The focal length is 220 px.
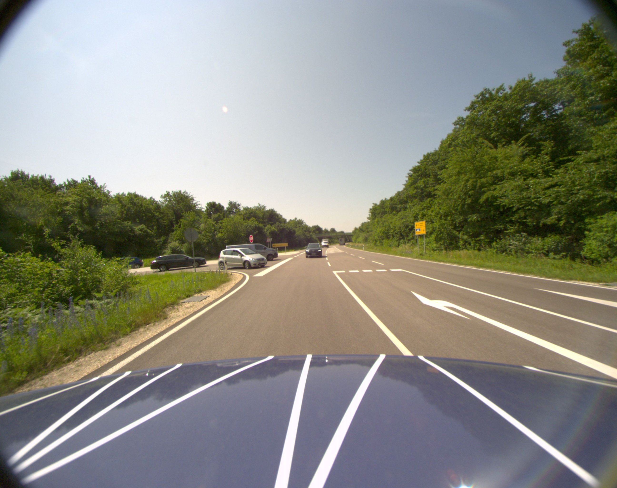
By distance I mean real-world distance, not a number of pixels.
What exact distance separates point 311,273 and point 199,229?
40.3 m

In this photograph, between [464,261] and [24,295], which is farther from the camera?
[464,261]

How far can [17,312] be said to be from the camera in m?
5.46

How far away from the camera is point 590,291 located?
21.2 ft

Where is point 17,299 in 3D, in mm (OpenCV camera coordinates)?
(-8071, 1469, 5993)

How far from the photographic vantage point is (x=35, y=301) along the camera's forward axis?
5743 millimetres

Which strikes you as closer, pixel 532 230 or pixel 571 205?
pixel 571 205

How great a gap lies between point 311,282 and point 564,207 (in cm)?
1421

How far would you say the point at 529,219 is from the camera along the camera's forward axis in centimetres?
1593

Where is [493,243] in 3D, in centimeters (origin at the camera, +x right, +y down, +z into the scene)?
(1451, -25, 1711)

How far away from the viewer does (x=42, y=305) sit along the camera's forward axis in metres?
5.83

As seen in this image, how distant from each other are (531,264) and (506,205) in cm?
617

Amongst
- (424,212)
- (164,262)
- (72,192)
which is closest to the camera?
(164,262)

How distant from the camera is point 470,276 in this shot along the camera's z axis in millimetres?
9705

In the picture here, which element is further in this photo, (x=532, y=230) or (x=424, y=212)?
(x=424, y=212)

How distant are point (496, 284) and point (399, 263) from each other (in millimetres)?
8469

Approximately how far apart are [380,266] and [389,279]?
17.3 ft

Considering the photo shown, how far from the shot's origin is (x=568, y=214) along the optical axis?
12893 millimetres

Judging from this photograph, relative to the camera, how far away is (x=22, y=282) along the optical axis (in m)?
7.24

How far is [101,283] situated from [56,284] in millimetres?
1129

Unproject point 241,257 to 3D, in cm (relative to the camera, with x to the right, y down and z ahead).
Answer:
(-492, 82, 1556)

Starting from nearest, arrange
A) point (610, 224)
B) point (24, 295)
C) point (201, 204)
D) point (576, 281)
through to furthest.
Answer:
point (24, 295), point (576, 281), point (610, 224), point (201, 204)

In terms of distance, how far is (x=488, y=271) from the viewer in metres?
10.7
